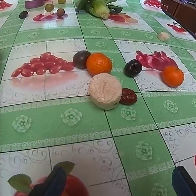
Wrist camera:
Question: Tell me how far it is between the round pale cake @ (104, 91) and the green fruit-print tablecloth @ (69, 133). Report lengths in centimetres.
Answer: 5.6 centimetres

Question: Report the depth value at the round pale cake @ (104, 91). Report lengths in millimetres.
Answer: 160 millimetres

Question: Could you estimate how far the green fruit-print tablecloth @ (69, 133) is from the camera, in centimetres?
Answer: 15.8 centimetres

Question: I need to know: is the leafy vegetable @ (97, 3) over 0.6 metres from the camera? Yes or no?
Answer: no

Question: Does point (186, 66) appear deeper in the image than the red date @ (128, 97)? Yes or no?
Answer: yes

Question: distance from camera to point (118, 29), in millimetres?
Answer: 335 millimetres

